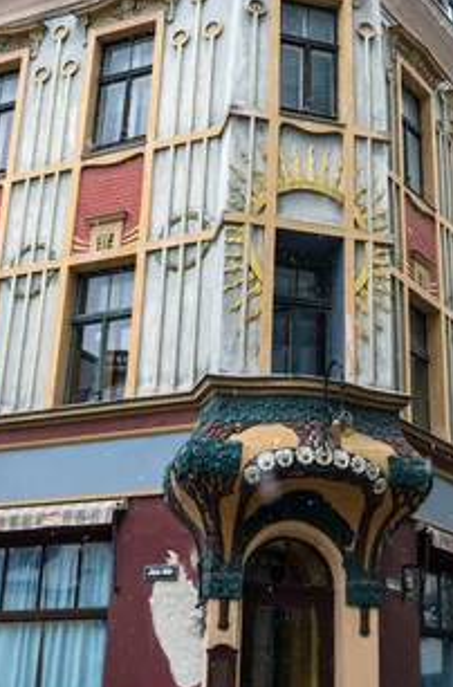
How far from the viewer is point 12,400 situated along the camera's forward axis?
16617mm

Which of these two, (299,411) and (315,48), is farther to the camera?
(315,48)

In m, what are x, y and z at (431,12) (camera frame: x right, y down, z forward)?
(3.50, -5.65, 19.47)

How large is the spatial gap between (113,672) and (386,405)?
460cm

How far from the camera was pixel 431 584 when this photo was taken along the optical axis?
17.1m

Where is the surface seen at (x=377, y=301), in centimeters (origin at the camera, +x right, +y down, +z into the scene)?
(201, -55, 1551)

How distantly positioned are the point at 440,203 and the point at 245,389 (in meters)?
6.55

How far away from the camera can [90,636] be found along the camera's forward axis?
15.3 meters

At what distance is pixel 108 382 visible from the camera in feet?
52.9

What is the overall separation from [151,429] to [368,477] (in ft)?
9.75

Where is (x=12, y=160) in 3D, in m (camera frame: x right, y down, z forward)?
(-3.29, -2.82, 18.13)

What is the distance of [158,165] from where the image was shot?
16.7 metres

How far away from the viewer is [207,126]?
1641 cm

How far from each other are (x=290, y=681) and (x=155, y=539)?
7.61 feet

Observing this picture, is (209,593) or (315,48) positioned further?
(315,48)

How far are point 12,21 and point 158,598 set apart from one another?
9.92 m

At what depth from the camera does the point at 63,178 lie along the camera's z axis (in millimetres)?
17565

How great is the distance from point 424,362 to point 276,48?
5.38 metres

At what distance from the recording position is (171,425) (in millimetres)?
15046

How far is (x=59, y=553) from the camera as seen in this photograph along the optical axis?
1593 cm
